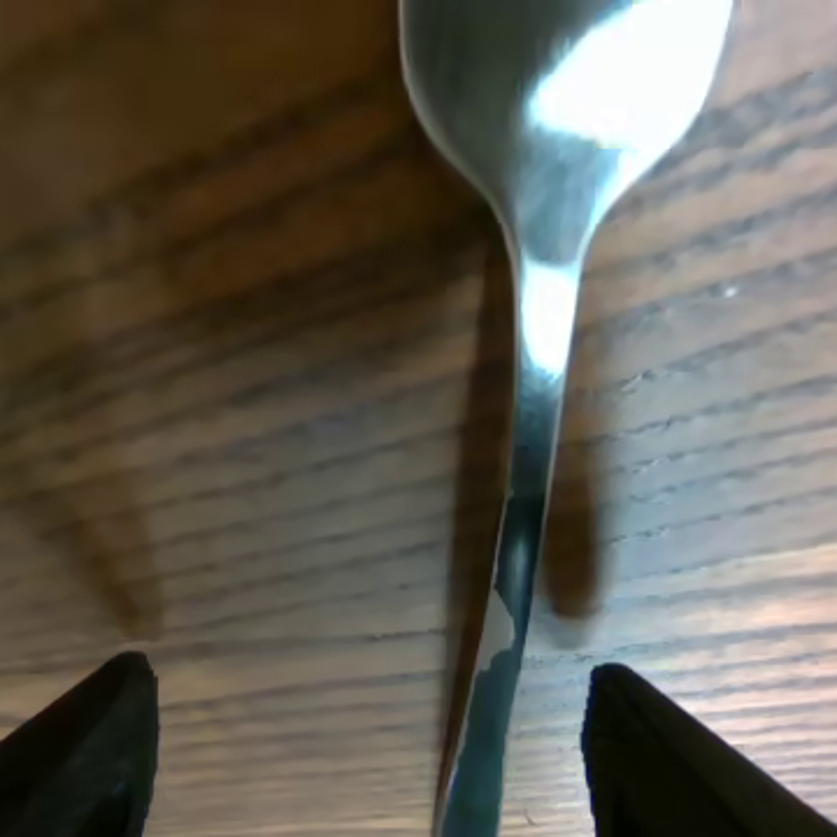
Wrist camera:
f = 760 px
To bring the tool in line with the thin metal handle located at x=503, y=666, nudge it right.
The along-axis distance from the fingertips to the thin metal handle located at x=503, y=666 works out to 0.6 cm.
